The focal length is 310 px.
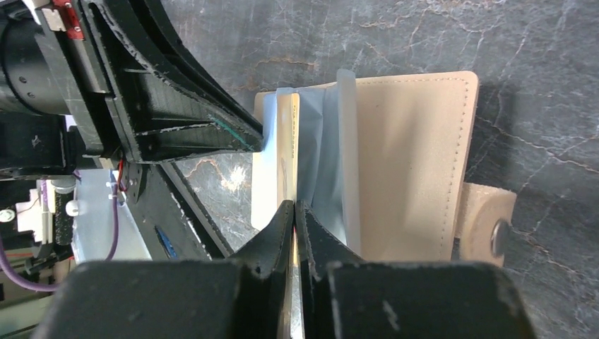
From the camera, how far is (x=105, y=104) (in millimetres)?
177

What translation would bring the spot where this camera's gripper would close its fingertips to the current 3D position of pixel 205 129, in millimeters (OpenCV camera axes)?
(-60, -44, 52)

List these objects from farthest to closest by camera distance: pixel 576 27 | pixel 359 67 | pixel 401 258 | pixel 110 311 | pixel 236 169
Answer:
pixel 236 169
pixel 359 67
pixel 401 258
pixel 576 27
pixel 110 311

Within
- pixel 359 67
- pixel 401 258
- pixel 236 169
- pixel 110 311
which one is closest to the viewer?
pixel 110 311

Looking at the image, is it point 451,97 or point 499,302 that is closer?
point 499,302

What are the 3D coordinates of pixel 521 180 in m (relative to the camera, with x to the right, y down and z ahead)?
(0.088, 0.004, 0.119)

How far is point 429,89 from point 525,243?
0.073 meters

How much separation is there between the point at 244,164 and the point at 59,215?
801mm

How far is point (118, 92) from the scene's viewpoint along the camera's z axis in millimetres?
166

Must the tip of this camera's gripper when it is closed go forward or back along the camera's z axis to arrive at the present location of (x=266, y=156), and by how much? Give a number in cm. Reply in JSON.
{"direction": "forward", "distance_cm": 5.2}

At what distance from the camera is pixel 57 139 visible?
38.4cm

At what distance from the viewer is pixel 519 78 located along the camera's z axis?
118mm

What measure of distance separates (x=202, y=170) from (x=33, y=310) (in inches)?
234.94

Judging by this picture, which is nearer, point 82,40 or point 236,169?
point 82,40

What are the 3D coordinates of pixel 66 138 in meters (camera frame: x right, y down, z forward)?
(-0.302, -0.042, 0.395)

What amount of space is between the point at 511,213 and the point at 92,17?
20.3 centimetres

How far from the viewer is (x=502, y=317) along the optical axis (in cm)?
3.0

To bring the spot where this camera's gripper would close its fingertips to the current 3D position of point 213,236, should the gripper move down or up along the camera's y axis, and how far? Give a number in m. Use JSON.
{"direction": "down", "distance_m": 0.049}

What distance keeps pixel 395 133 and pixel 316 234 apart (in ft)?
0.242

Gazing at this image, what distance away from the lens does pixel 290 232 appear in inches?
4.05

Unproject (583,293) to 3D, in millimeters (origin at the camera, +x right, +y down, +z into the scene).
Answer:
(103, 44, 109)

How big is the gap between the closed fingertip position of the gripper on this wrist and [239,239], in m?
0.130

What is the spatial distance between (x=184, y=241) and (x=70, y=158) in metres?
0.206

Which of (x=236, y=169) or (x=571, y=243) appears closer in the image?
(x=571, y=243)

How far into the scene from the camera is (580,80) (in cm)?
10.6

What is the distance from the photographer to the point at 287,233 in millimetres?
100

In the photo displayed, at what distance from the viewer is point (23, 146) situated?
0.356m
